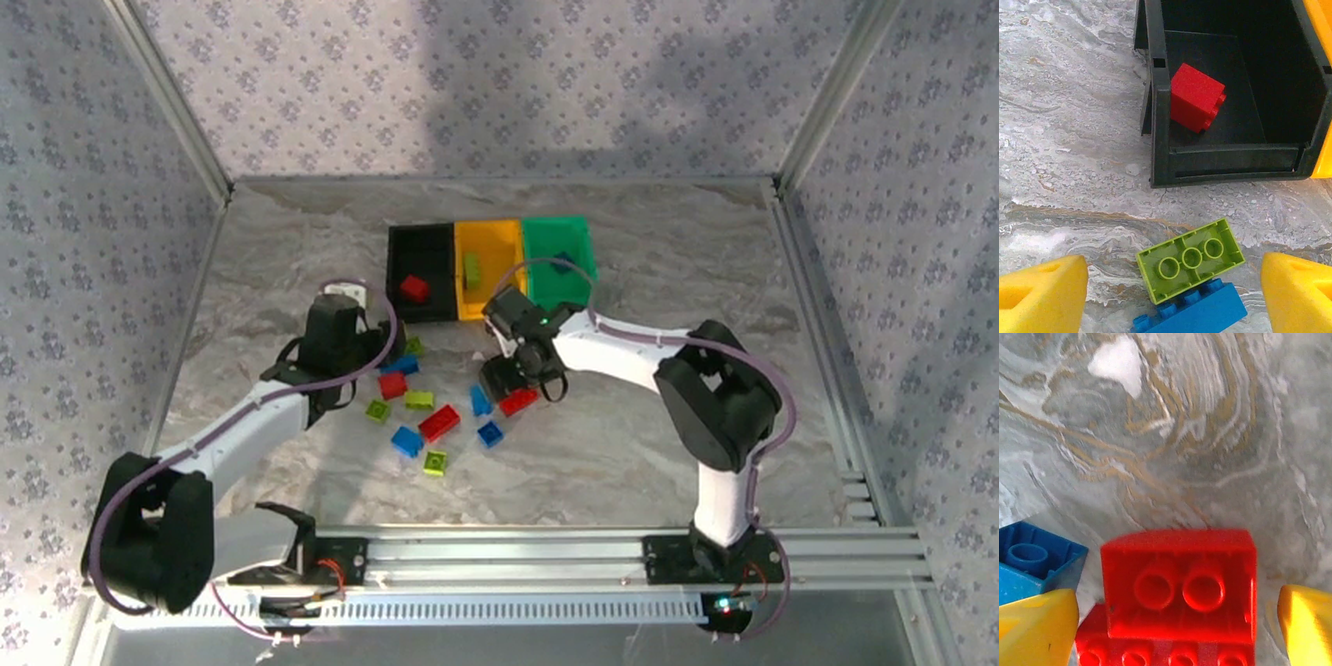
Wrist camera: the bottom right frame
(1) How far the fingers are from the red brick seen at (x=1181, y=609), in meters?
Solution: roughly 0.006 meters
